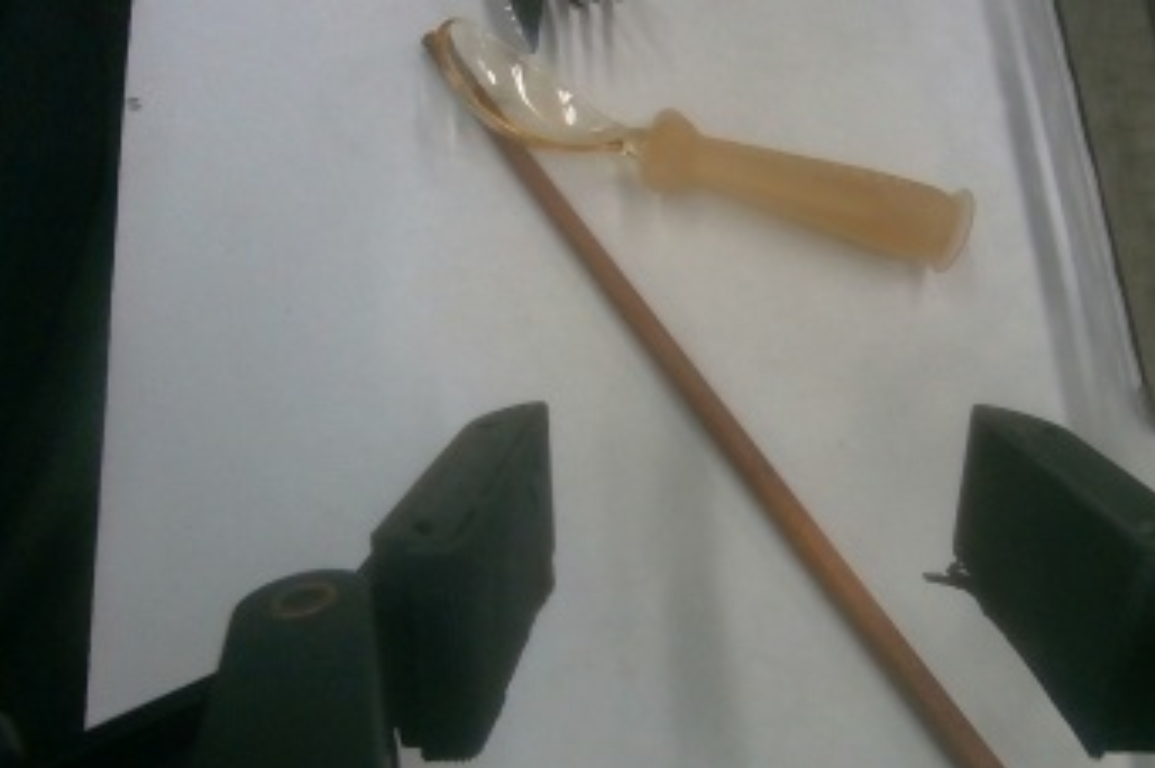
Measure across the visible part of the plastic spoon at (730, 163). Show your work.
Real size ≈ 13.5 cm
Endpoints: (438, 63), (961, 243)
Size in the image = sqrt((961 - 438)^2 + (243 - 63)^2) = 553 px
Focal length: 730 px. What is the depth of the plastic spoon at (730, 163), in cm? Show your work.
Distance from the camera = focal length * real size / size in the image = 730 * 13.5 / 553 = 17.8 cm
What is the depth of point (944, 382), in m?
0.185
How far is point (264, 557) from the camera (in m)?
0.145
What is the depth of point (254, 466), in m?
0.148
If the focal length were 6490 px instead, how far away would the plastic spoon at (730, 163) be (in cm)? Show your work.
Distance from the camera = focal length * real size / size in the image = 6490 * 13.5 / 553 = 158.4 cm
